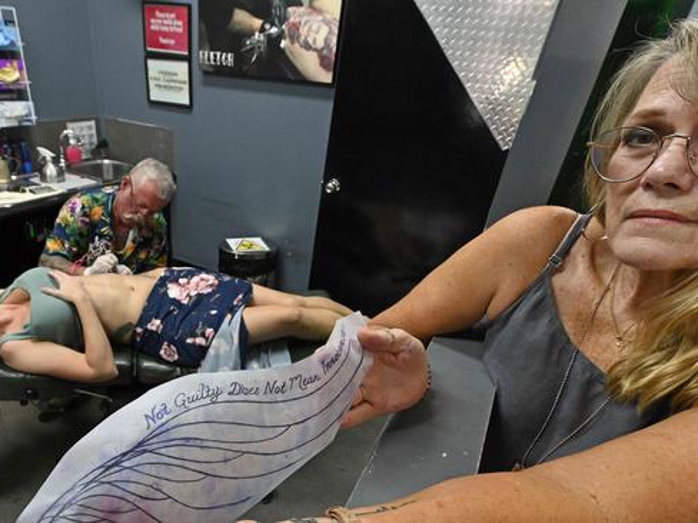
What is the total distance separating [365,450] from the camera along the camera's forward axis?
2.05 m

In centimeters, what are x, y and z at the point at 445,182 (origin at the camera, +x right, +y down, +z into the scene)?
(52, -43, 216)

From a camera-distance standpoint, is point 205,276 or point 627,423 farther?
point 205,276

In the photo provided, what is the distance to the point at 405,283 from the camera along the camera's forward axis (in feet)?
8.12

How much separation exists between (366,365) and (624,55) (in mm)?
1046

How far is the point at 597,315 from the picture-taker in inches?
28.1

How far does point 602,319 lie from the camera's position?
71cm

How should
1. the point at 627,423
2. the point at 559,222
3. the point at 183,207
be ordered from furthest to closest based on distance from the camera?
the point at 183,207 > the point at 559,222 > the point at 627,423

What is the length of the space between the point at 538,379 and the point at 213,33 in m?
2.86

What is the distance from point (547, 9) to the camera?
1.43 m

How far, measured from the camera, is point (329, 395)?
54 centimetres

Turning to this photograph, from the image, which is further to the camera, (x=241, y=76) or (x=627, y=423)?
(x=241, y=76)

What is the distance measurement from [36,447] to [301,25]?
2.64 m

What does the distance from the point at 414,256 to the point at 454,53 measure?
3.57ft

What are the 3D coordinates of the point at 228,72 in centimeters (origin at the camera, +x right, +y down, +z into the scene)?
(-81, -127, 272)

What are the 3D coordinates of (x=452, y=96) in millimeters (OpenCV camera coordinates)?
(523, -831, 2005)

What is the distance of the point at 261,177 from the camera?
9.65ft

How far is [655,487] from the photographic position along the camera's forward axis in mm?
394

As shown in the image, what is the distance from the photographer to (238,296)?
6.62 ft

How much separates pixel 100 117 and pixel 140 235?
60.5 inches

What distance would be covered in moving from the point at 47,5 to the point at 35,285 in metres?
2.20

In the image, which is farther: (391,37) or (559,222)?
(391,37)

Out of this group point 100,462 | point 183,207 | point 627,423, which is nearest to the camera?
point 100,462
